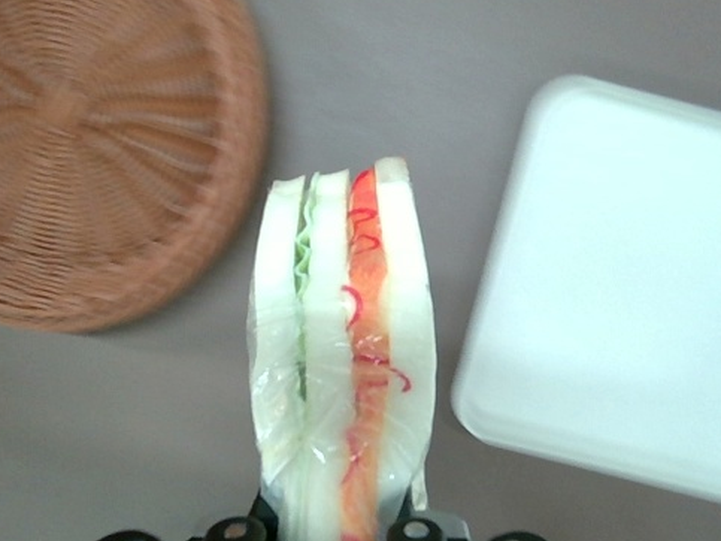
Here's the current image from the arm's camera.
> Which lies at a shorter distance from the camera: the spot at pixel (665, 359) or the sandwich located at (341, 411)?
the sandwich located at (341, 411)
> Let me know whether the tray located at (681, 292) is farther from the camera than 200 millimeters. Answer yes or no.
yes
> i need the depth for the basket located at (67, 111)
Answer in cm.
41.3 centimeters
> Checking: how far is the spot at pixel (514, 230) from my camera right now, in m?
0.412 meters
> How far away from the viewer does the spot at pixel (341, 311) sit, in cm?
13.9 centimeters
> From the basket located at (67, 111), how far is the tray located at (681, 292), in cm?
45.2 centimeters
